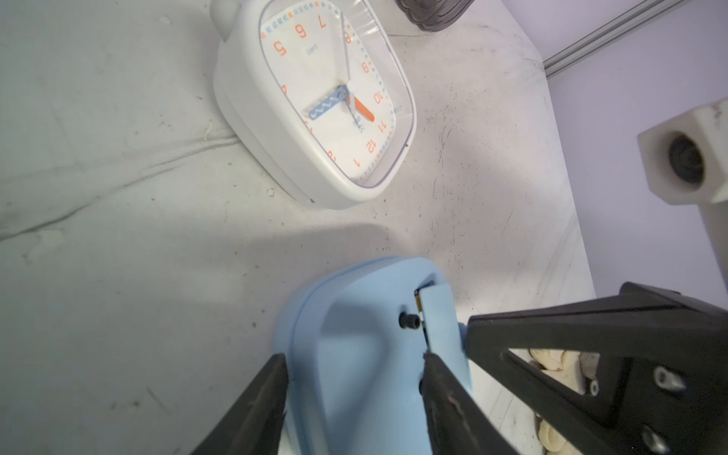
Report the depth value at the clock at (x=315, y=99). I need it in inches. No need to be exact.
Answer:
Approximately 5 in.
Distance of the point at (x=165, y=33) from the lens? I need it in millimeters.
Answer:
Approximately 112 mm.
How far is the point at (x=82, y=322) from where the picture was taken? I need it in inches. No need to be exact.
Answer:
Approximately 3 in.
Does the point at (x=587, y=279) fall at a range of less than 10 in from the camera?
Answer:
Nope.
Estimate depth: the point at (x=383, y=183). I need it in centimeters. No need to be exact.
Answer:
Approximately 13 cm.
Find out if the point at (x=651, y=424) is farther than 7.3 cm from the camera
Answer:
Yep.
